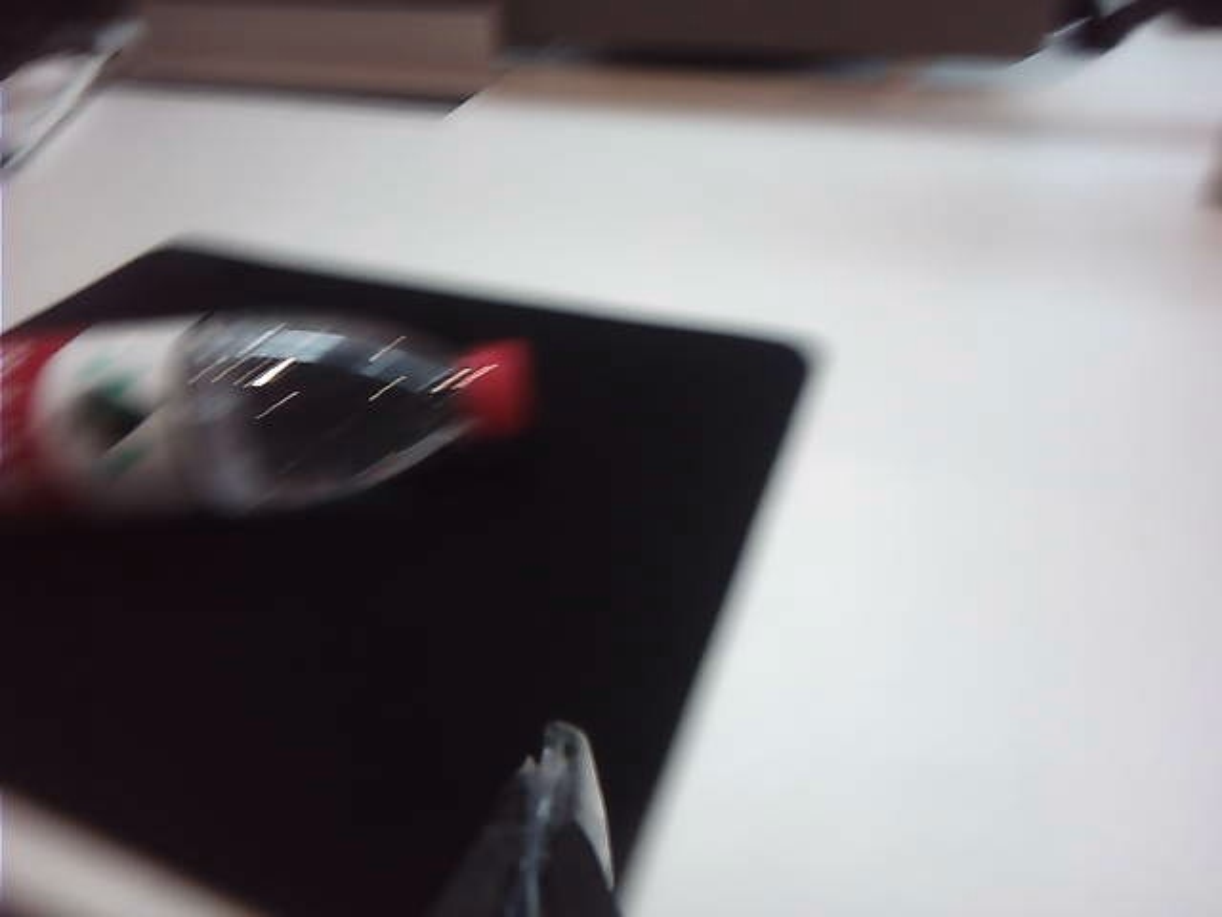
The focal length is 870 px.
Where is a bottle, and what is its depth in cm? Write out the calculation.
Position in the image: (243, 411)
Opposite edges: (266, 314), (266, 509)
Size in the image = 509 - 314 = 195 px
Real size: about 6.2 cm
Distance = focal length * real size / size in the image = 870 * 6.2 / 195 = 27.7 cm
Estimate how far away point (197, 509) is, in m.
0.294
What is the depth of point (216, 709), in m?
0.231
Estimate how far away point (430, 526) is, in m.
0.284
